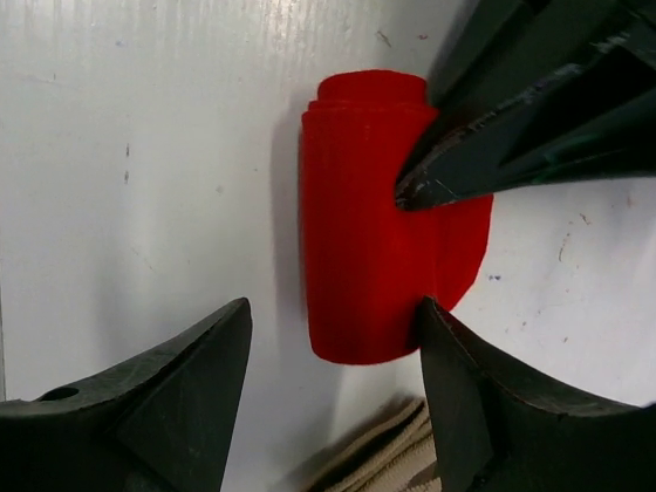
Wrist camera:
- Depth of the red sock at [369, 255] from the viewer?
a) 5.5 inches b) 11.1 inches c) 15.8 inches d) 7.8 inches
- a
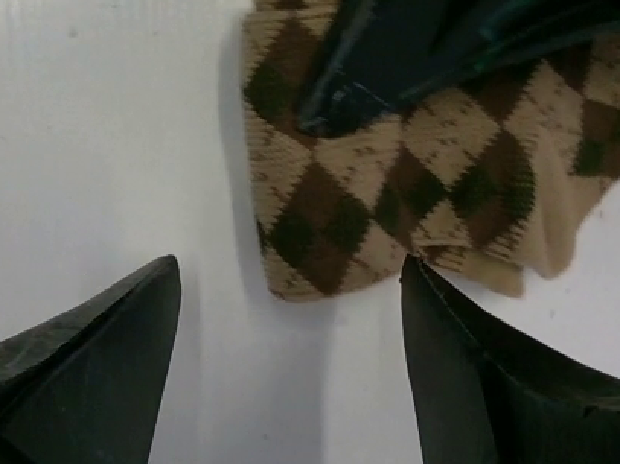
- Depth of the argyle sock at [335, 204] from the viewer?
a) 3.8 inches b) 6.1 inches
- b
